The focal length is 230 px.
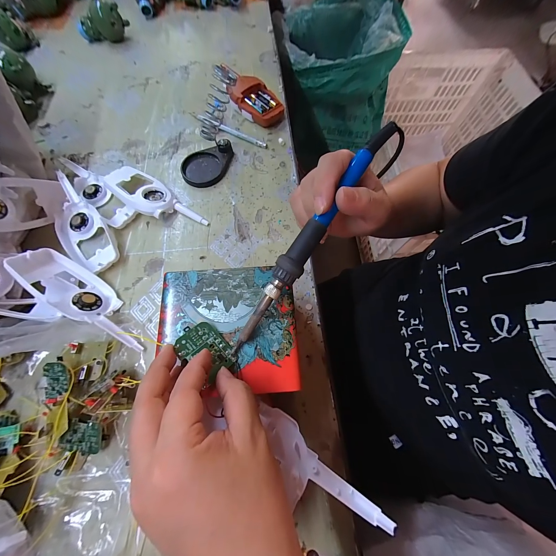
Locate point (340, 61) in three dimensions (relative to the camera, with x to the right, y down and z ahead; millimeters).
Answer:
(151, -524, 566)

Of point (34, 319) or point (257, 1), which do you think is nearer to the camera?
point (34, 319)

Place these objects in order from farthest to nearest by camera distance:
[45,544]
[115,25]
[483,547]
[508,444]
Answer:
[115,25], [483,547], [45,544], [508,444]

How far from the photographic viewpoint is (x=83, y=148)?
1.310ft

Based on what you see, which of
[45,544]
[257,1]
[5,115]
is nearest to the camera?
[45,544]

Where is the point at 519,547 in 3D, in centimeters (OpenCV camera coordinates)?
(29.0, 32.4, 28.1)

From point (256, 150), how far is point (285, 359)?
0.352 meters

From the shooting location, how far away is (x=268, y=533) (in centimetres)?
10.3

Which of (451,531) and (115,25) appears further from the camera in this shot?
(115,25)

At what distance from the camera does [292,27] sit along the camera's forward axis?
2.301 feet

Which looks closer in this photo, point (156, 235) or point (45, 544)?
point (45, 544)

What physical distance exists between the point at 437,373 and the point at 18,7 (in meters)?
1.102

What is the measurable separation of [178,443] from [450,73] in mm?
1514

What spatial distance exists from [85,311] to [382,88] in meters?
0.932

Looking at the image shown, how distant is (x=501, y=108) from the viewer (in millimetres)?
983

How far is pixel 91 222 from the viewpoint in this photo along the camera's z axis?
1.080 feet

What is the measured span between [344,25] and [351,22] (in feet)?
0.072

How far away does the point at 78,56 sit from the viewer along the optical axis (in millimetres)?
511

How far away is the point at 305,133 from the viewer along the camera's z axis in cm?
71.1

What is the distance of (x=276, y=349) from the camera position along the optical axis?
0.629 ft

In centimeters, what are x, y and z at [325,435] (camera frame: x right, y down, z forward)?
(5.0, 16.5, 24.5)

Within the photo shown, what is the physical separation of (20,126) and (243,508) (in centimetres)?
51.2

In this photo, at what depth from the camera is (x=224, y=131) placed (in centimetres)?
41.3
